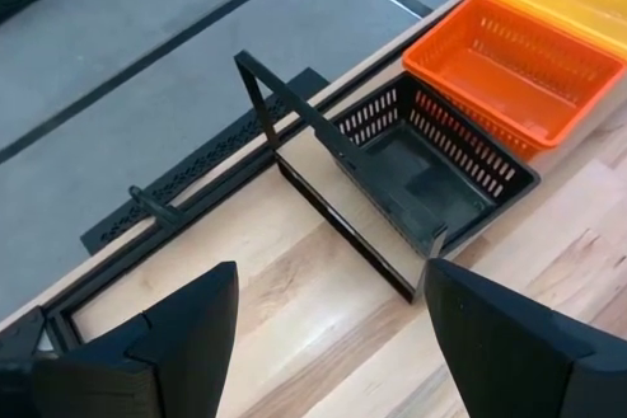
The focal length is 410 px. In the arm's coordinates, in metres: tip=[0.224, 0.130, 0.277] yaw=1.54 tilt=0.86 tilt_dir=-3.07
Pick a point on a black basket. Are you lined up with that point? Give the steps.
Black basket: pixel (439, 177)
Going straight down, the gripper lands at: (345, 387)
Gap right in the image: about 0.103 m
Gap up in the image: about 0.183 m
Image right, in the arm's axes = (cos(yaw), sin(yaw)) = (cos(1.54), sin(1.54)) = (0.031, 1.000)
Image up, in the arm's axes = (-sin(yaw), cos(yaw)) = (-1.000, 0.031)
Move = gap right * image right + gap up * image up = 0.103 * (0.031, 1.000) + 0.183 * (-1.000, 0.031) = (-0.180, 0.109) m
Goal = tip + move = (0.224, 0.130) + (-0.180, 0.109) = (0.044, 0.239) m
Distance to move = sqrt((-0.180)^2 + 0.109^2) = 0.210 m
Lined up (within 0.02 m)? 0.210 >= 0.02, so no
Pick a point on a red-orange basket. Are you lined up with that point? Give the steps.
Red-orange basket: pixel (522, 75)
Going straight down, the gripper lands at: (345, 387)
Gap right in the image: about 0.204 m
Gap up in the image: about 0.291 m
Image right, in the arm's axes = (cos(yaw), sin(yaw)) = (cos(1.54), sin(1.54)) = (0.031, 1.000)
Image up, in the arm's axes = (-sin(yaw), cos(yaw)) = (-1.000, 0.031)
Move = gap right * image right + gap up * image up = 0.204 * (0.031, 1.000) + 0.291 * (-1.000, 0.031) = (-0.285, 0.213) m
Goal = tip + move = (0.224, 0.130) + (-0.285, 0.213) = (-0.061, 0.343) m
Distance to move = sqrt((-0.285)^2 + 0.213^2) = 0.356 m
Lined up (within 0.02 m)? 0.356 >= 0.02, so no
